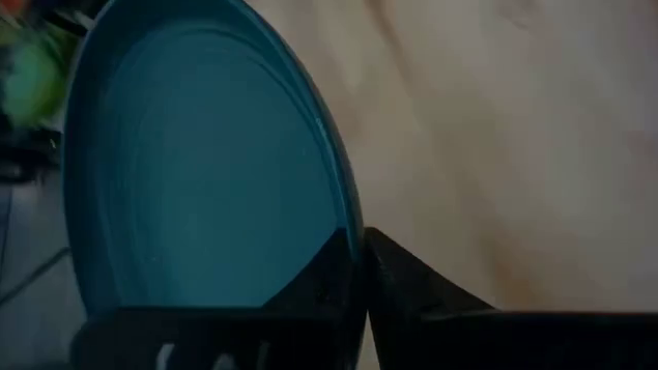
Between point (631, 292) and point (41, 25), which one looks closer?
point (631, 292)

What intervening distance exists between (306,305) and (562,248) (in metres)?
0.177

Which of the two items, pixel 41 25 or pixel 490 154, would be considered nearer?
pixel 490 154

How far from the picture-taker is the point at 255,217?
0.143 metres

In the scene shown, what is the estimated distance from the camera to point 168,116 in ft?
0.549

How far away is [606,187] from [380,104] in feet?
0.495

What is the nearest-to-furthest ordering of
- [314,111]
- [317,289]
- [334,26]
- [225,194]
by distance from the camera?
[317,289] < [314,111] < [225,194] < [334,26]

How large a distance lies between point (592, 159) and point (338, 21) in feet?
0.741

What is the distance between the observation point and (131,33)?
161 mm

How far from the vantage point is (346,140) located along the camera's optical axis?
0.892 feet

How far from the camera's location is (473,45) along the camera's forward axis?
22.6 cm

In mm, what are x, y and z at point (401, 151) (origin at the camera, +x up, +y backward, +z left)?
(24, -241, -52)

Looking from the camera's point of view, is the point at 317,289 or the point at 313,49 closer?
the point at 317,289

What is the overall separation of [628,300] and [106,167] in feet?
0.950

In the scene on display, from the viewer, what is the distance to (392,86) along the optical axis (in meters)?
0.256

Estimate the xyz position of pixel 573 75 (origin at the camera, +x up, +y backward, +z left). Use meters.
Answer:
(0.063, -0.189, -0.140)

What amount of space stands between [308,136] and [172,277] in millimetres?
115

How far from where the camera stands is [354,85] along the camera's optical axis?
277 mm

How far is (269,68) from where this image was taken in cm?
12.9

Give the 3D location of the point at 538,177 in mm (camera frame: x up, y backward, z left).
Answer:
(4, -190, -120)

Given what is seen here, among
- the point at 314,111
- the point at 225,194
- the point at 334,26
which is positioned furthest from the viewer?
the point at 334,26

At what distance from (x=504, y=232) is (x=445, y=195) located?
0.136ft

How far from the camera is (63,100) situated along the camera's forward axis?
0.349 m
